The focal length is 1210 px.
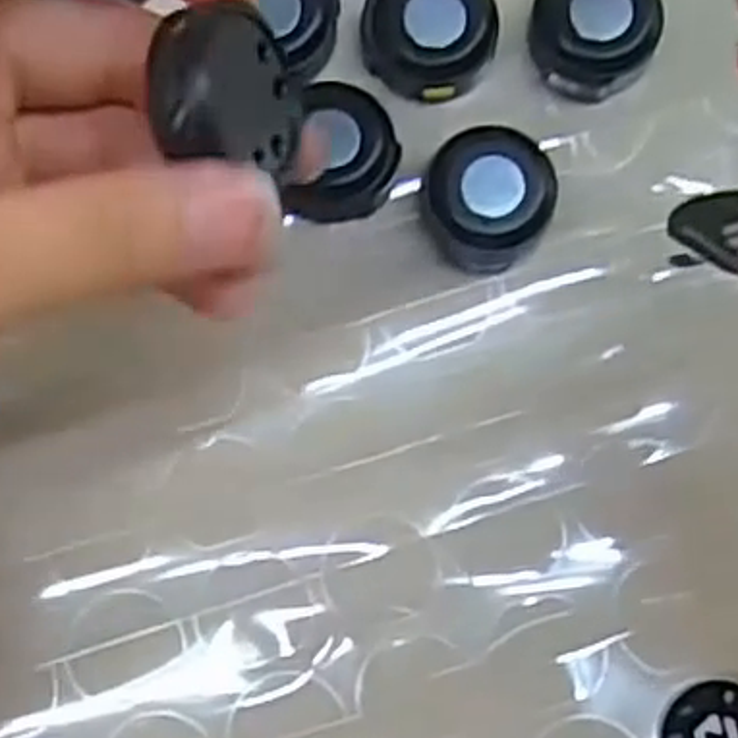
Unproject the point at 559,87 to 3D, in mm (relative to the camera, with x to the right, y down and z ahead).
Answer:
(45, -66, 290)

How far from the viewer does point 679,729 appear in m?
0.253

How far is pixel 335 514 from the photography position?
0.273m

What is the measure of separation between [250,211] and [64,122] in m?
0.048

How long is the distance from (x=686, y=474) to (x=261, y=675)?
103 millimetres

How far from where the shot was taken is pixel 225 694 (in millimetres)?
260

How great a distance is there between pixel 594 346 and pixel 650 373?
14 millimetres

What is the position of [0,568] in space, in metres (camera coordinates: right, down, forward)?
(-0.082, 0.045, 0.269)

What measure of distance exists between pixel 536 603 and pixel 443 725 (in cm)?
3.3

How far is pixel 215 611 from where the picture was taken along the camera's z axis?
0.264 m

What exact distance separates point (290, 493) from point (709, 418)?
0.095m

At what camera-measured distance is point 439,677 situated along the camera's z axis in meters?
0.258

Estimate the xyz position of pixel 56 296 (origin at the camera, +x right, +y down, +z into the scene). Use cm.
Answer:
(-4.3, -1.0, 16.8)

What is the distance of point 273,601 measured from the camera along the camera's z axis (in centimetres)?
26.3

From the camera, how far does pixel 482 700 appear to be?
25.7 centimetres

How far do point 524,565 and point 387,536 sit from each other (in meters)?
0.031

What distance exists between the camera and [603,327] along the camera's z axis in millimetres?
276

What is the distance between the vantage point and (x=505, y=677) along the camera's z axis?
258 millimetres
